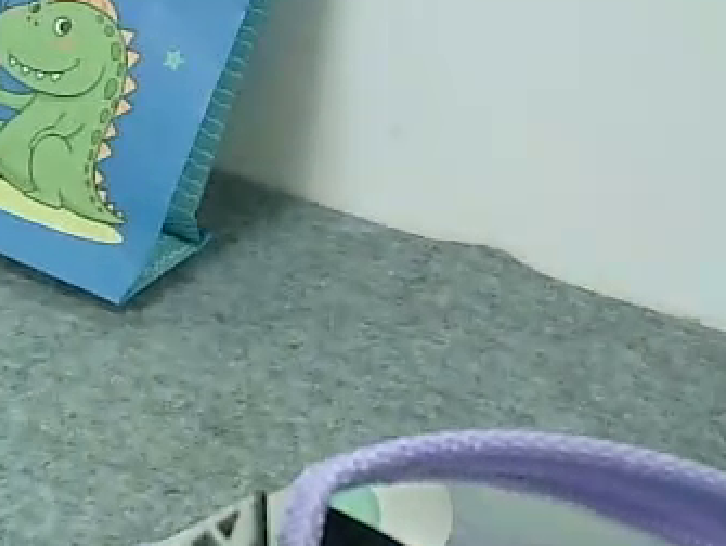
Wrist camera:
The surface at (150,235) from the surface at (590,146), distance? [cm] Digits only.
21.5
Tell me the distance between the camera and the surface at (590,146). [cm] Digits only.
48.5
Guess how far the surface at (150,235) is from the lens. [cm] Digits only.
43.5
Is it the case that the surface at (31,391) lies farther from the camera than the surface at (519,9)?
No.
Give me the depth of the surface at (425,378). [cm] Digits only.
42.7
